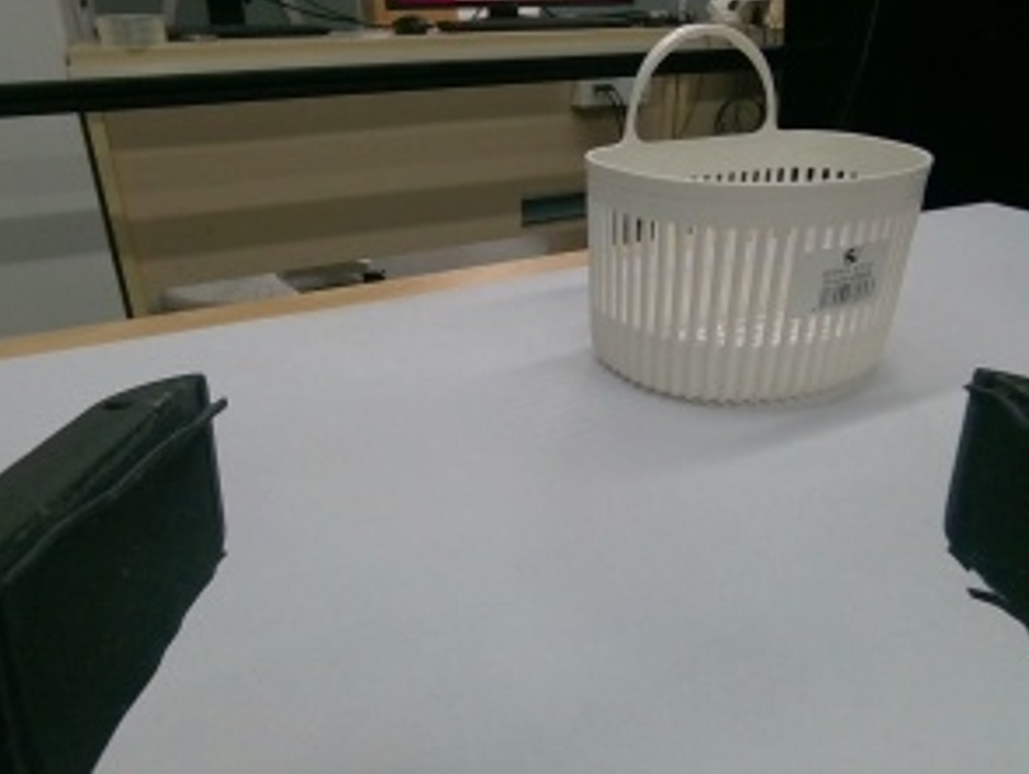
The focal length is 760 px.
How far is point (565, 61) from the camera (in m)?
1.236
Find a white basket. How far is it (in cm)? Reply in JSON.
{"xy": [750, 225], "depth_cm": 30.2}
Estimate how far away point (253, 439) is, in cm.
32.5
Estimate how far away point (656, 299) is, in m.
0.333
